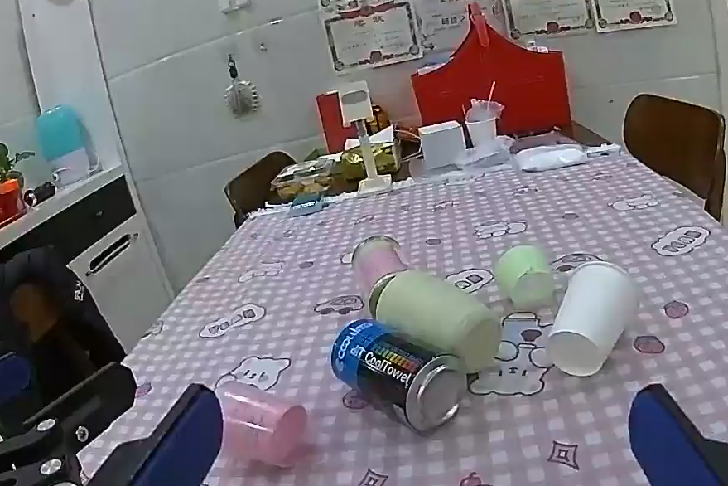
How much jaw opening does the blue can at column 418, row 385 require? No need to be exact. Spell it out.

six centimetres

